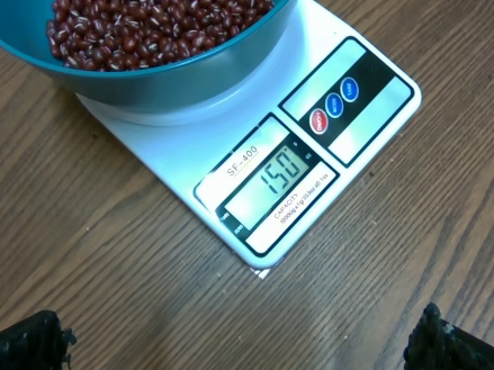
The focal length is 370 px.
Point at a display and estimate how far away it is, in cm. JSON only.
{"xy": [283, 169], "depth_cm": 21.3}
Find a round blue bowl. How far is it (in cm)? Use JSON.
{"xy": [165, 88], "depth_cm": 15.6}
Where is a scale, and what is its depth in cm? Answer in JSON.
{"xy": [258, 153], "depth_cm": 21.4}
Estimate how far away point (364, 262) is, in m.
0.21
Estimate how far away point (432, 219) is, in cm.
21.9
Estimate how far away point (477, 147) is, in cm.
22.9
